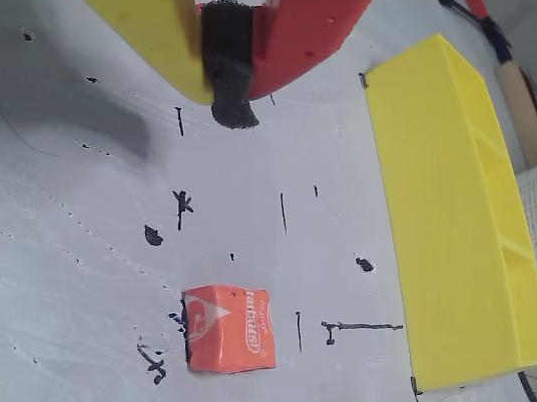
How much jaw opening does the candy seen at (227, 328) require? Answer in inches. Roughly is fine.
2 inches.
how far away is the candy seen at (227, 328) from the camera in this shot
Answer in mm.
132 millimeters.
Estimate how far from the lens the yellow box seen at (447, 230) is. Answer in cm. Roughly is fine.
25 centimeters.
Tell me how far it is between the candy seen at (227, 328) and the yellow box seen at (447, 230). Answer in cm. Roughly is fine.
24 centimeters.
